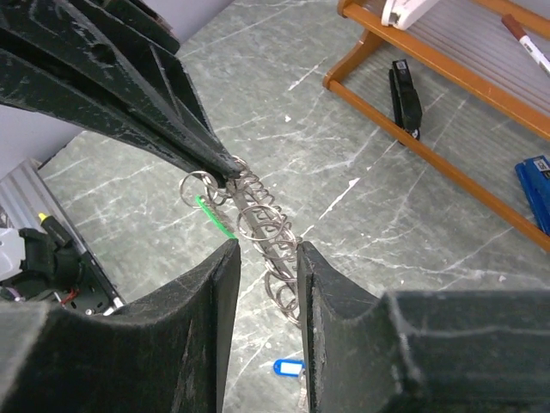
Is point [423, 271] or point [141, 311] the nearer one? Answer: point [141, 311]
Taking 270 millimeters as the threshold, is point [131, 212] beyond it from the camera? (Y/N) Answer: Y
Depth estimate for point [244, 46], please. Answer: 721 millimeters
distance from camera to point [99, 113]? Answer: 149 millimeters
